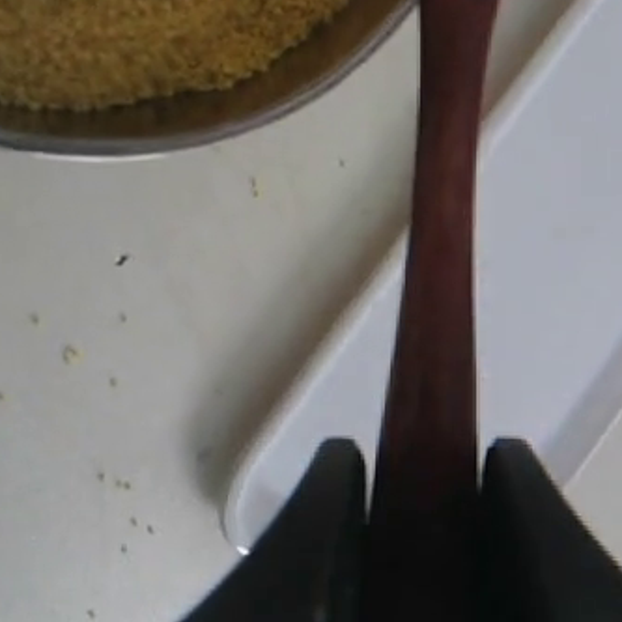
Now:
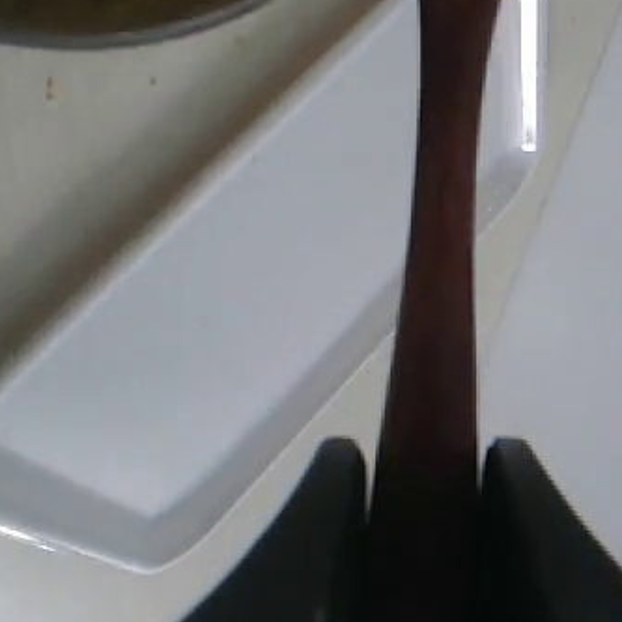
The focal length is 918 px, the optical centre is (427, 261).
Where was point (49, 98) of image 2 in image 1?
[255, 194]
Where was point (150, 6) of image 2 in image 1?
[249, 103]
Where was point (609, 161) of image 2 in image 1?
out of view
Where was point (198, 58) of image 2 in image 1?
[378, 136]
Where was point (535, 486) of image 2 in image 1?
on the gripper
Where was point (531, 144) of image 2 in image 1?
out of view
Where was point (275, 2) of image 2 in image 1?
hidden
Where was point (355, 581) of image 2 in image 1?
on the gripper
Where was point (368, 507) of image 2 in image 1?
on the gripper
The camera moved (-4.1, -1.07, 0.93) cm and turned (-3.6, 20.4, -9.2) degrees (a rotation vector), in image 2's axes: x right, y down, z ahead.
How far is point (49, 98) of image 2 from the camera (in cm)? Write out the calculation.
Match in image 1: (255, 194)
Lens distortion: small
With the camera's turn undone = (255, 194) rotated by (3.6, -20.4, 9.2) degrees = (-105, 61)
Disparity in x = -105 − 49 = -154 px
Pixels from centre = -105 − 427 = -532 px
Depth = (focal length × move right − pixels from centre × move ahead) / disparity = (918 × (-4.1) − (-532) × 0.93) / (-154) = (-3763.8 − (-494.76)) / (-154) = -3269.04 / (-154) = 21.2 cm
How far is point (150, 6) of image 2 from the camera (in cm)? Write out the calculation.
Match in image 1: (249, 103)
Lens distortion: small
With the camera's turn undone = (249, 103) rotated by (3.6, -20.4, 9.2) degrees = (-98, -45)
Disparity in x = -98 − 150 = -248 px
Pixels from centre = -98 − 427 = -525 px
Depth = (focal length × move right − pixels from centre × move ahead) / disparity = (918 × (-4.1) − (-525) × 0.93) / (-248) = (-3763.8 − (-488.25)) / (-248) = -3275.55 / (-248) = 13.2 cm
